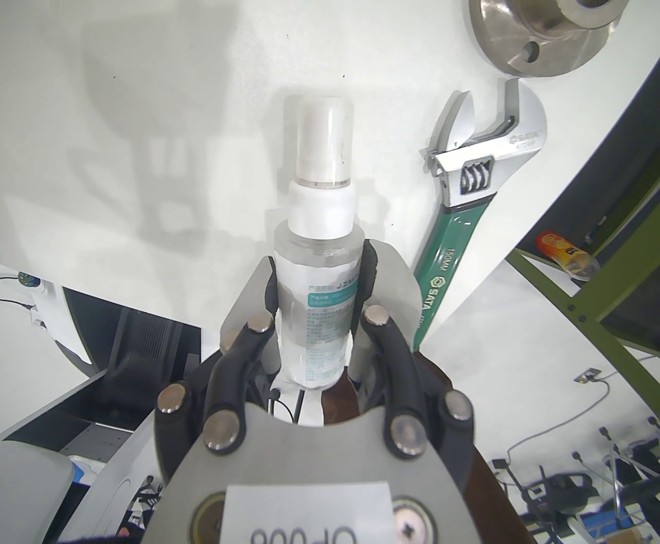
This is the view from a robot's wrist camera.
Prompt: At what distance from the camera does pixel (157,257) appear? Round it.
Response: 14 cm

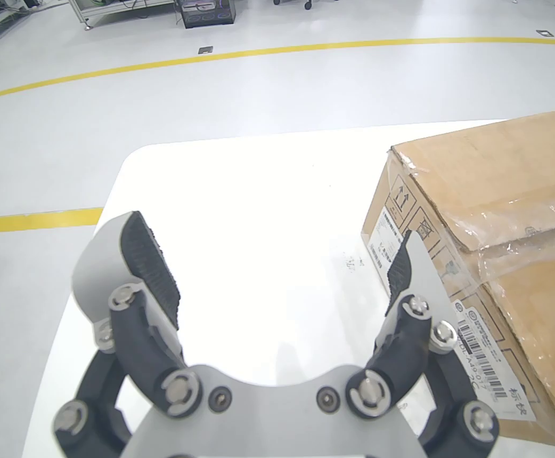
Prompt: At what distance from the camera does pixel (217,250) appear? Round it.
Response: 38 cm

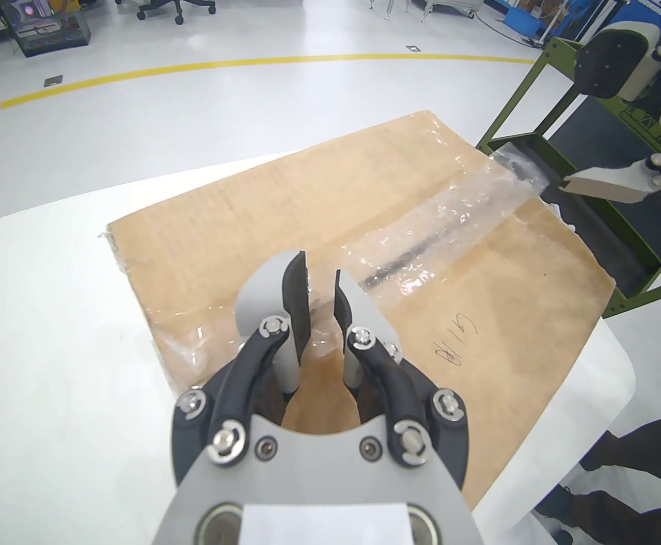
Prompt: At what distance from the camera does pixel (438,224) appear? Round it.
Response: 19 cm

